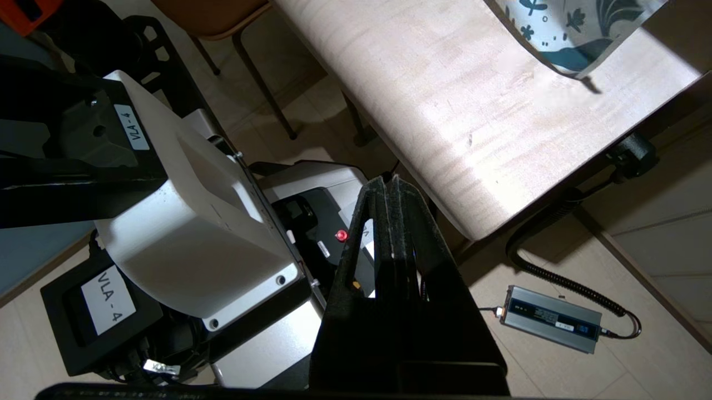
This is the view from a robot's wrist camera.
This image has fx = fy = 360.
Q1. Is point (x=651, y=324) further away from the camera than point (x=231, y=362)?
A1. Yes.

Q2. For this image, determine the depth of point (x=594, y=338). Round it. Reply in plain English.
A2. Point (x=594, y=338) sits about 87 cm away.

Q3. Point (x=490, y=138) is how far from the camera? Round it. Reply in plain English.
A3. Estimated at 29 cm.

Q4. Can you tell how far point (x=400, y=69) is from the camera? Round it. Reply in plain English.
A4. The depth is 33 cm.

